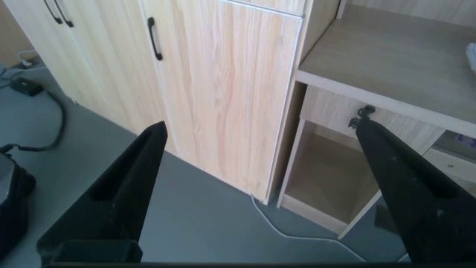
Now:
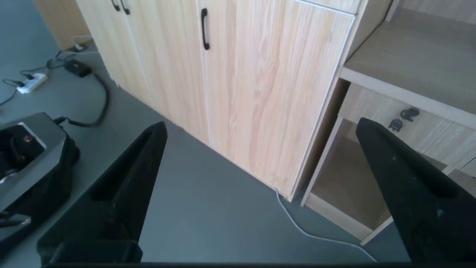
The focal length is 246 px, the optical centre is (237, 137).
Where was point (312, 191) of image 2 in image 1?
[285, 193]
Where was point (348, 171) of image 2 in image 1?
[319, 168]
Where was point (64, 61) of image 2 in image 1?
[10, 80]
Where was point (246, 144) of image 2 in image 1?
[214, 152]
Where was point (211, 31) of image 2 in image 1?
[161, 41]
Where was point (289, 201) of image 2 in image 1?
[265, 204]
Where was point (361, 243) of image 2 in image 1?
[339, 237]
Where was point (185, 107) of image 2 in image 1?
[148, 120]
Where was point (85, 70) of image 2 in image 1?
[36, 88]
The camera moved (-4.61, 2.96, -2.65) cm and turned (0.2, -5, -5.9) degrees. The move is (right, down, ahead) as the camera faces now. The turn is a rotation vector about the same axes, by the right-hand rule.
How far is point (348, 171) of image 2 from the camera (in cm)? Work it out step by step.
Same point in image 1: (319, 168)
Lens distortion: small
Corrected for the turn = (319, 168) rotated by (-0.2, 5, 5.9) degrees = (340, 180)
Parallax in y = 180 - 171 = 9 px, too small to triangulate
Depth by eye ≈ 105.4 cm
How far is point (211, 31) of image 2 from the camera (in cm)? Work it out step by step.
Same point in image 1: (161, 41)
Lens distortion: small
Corrected for the turn = (161, 41) rotated by (-0.2, 5, 5.9) degrees = (194, 38)
Parallax in x = 194 - 211 = -17 px
Pixels from centre = 194 - 237 = -43 px
Depth = (focal length * move right - pixels from centre * move ahead) / parallax = (246 * (-4.61) - (-43) * (-2.65)) / (-17) = (-1134.06 - 113.95) / (-17) = -1248.01 / (-17) = 73.4 cm
